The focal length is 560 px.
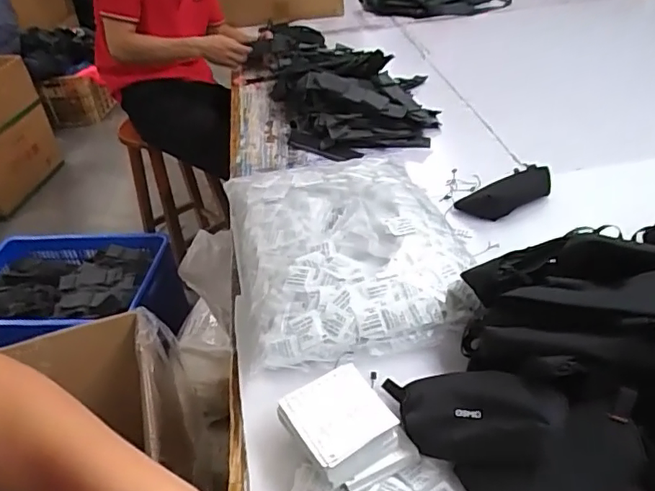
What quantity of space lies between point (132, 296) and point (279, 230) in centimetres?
91.8

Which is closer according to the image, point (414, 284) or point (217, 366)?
point (414, 284)

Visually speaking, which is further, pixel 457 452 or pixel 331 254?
pixel 331 254

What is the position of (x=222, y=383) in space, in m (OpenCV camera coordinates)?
(-0.274, 0.359, 1.442)

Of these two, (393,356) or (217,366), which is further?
(217,366)

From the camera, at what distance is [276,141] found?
1.370m

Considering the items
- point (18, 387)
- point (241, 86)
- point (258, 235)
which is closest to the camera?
point (18, 387)

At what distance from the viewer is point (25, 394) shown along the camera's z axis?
338mm

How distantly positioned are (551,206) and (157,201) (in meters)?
1.429

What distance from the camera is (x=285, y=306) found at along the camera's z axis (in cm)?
75.5

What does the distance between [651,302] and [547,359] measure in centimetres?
12.0

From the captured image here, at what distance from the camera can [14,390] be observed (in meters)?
0.340

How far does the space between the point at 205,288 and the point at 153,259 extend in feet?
1.503

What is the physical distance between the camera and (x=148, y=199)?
208.7 cm

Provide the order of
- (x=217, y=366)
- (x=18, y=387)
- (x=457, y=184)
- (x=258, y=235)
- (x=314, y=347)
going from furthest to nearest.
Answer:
(x=217, y=366), (x=457, y=184), (x=258, y=235), (x=314, y=347), (x=18, y=387)

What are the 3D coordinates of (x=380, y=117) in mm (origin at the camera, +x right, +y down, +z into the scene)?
(125, -305, 1324)

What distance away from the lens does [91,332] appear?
3.576ft

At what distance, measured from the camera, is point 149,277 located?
72.41 inches

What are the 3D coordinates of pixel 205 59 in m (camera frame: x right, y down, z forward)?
(-0.384, -0.584, 1.725)

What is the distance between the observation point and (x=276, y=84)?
167.6 cm

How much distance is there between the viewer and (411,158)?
52.23 inches

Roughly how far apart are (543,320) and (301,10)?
2.424m

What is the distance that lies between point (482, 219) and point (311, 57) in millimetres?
767
